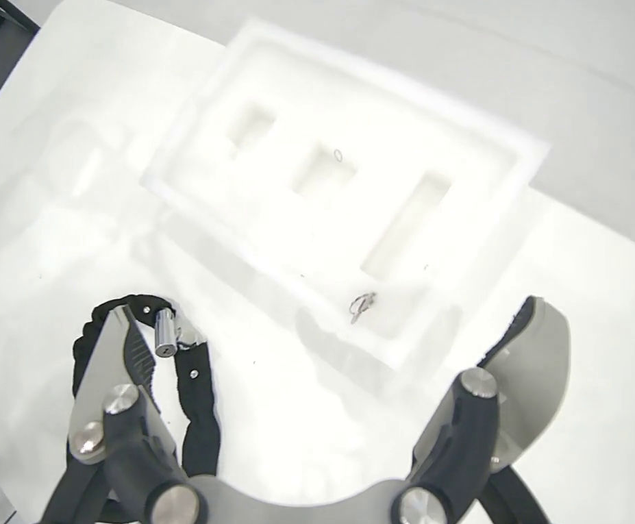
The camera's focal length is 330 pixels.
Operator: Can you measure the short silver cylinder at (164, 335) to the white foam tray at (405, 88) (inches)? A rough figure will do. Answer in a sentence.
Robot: The short silver cylinder at (164, 335) and the white foam tray at (405, 88) sit about 12 inches from each other.
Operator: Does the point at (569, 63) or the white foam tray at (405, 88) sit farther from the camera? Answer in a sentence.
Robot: Comparing how far the point at (569, 63) and the white foam tray at (405, 88) are from the camera, the farther is the point at (569, 63).
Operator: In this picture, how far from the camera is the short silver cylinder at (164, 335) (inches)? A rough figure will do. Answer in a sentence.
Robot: The range from the camera to the short silver cylinder at (164, 335) is 12 inches.
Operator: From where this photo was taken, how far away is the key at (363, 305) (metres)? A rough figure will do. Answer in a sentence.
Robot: The estimated depth of the key at (363, 305) from the camera is 0.26 metres.
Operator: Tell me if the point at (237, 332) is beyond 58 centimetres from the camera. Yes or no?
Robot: no
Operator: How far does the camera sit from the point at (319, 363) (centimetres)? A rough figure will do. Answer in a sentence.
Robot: Looking through the camera, the point at (319, 363) is about 29 centimetres away.
